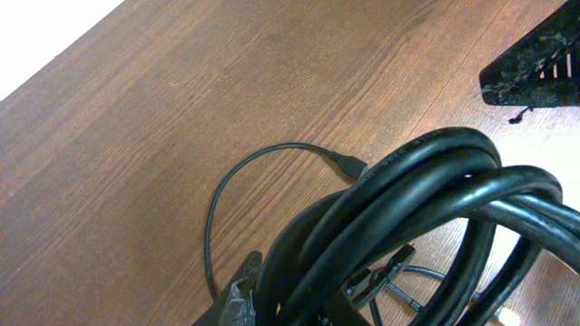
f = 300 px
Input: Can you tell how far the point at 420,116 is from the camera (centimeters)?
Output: 34.7 cm
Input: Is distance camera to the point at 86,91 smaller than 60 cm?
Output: yes
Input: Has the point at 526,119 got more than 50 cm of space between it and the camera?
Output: no
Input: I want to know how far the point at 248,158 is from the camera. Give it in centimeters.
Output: 34.4 cm
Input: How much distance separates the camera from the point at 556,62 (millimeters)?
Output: 109 mm
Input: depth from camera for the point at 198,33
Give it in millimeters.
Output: 433 mm
